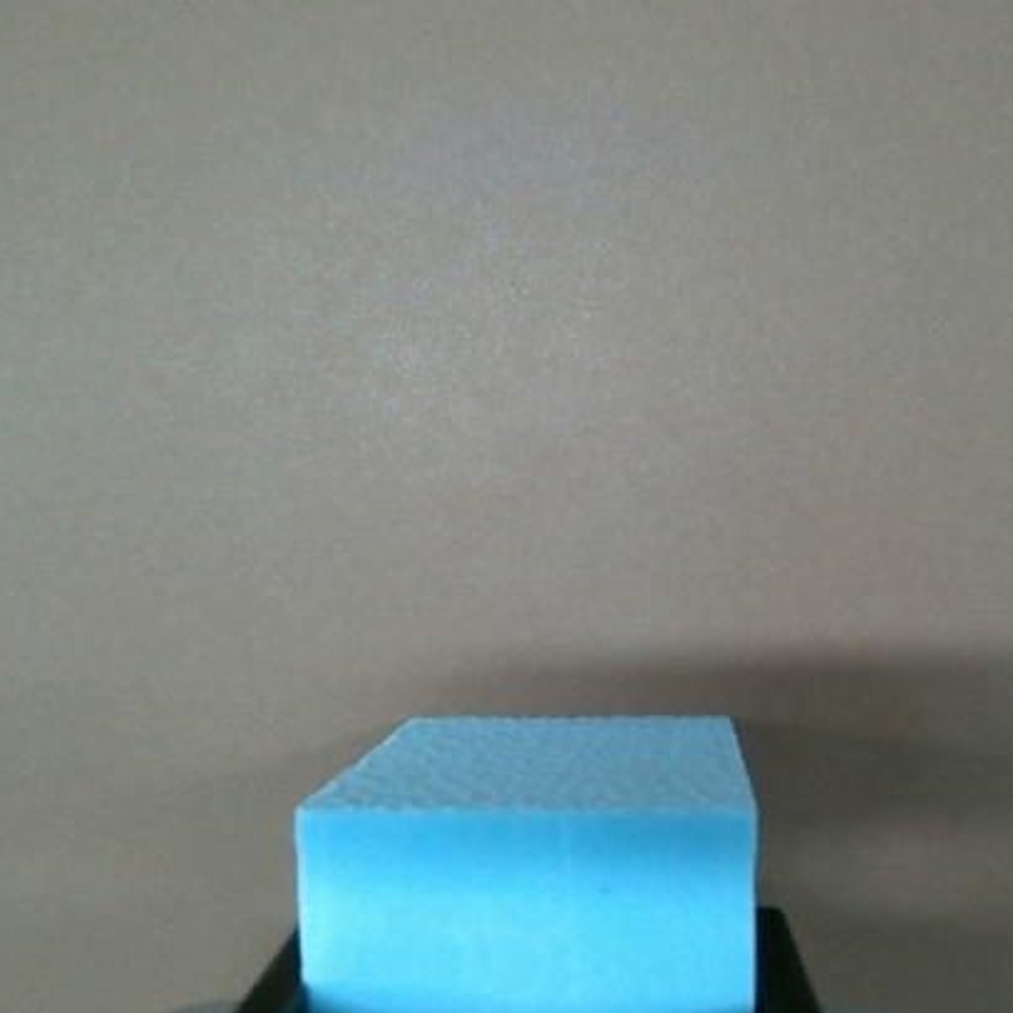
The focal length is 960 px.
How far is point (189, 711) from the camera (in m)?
0.18
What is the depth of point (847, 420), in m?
0.17
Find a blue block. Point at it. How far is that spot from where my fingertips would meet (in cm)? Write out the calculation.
Where the fingertips would meet: pixel (553, 949), depth ≈ 16.4 cm
Blue block: pixel (530, 887), depth ≈ 11.9 cm
Forward = object depth - fingertip depth = 11.9 - 16.4 = -4.5 cm
Right of the fingertips ≈ 0.0 cm
Down from the fingertips ≈ -2.4 cm
Straight-line distance = sqrt(forward^2 + right^2 + down^2) = sqrt((-4.5)^2 + 0.0^2 + (-2.4)^2) = 5.1 cm
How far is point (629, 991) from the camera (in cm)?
11.9
